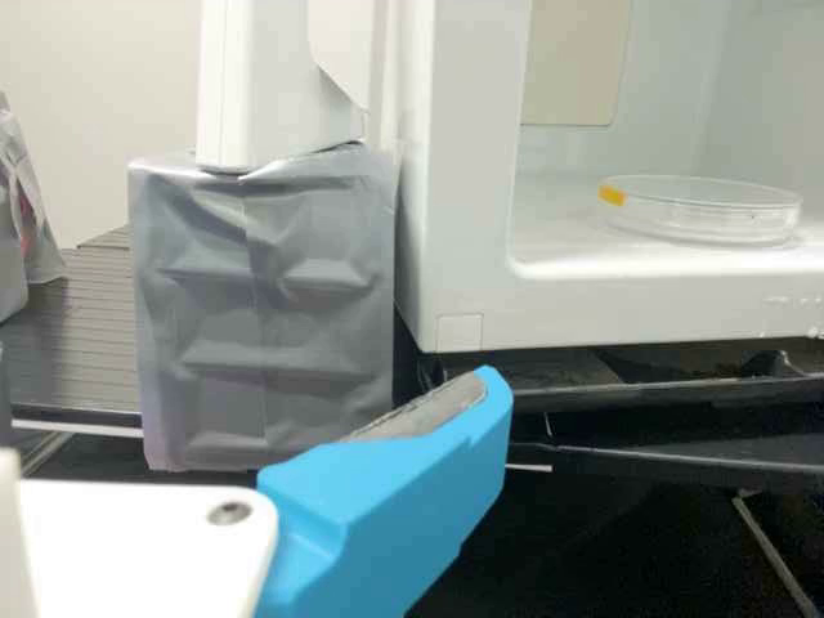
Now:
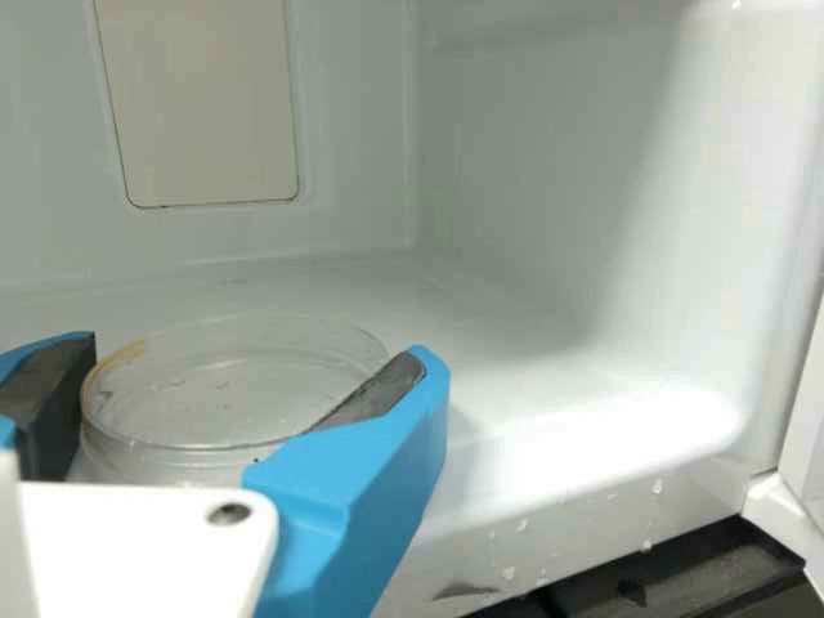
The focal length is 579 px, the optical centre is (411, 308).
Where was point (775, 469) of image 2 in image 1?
out of view
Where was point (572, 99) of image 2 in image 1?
out of view
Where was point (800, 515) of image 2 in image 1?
out of view
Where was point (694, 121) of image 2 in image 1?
out of view
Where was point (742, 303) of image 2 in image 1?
out of view
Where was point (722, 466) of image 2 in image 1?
out of view
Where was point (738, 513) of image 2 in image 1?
out of view
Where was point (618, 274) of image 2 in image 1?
out of view
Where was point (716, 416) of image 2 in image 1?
out of view
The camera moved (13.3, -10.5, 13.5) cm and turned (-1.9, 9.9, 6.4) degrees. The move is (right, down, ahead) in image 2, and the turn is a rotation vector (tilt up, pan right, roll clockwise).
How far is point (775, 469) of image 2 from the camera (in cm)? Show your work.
In image 1: out of view, so can't triangulate
Depth by eye ≈ 20.2 cm
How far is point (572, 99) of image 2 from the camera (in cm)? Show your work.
In image 1: out of view, so can't triangulate
Depth by eye ≈ 24.8 cm
